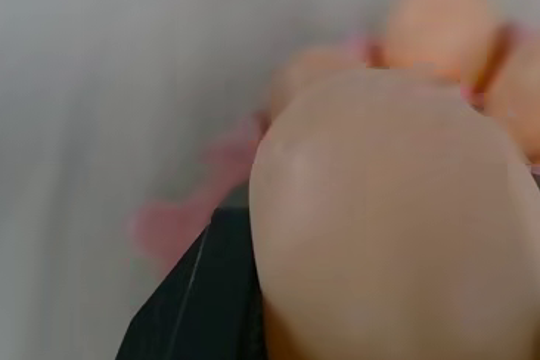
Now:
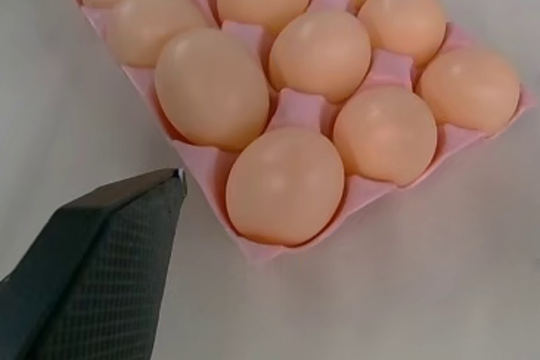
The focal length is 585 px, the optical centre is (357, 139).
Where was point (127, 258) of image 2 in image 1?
on the gripper
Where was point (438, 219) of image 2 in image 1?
out of view
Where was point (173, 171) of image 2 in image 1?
on the gripper
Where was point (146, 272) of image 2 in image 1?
on the gripper
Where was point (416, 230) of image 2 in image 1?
out of view
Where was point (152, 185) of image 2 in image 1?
on the gripper
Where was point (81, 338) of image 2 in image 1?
on the gripper
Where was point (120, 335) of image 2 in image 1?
on the gripper
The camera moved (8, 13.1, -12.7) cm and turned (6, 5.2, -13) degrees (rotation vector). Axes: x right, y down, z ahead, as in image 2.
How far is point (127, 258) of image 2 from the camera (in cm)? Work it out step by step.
In image 1: it moves with the camera, so can't triangulate
Depth by eye ≈ 7.6 cm
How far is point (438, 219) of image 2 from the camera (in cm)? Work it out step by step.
In image 1: out of view, so can't triangulate
Depth by eye ≈ 24.2 cm
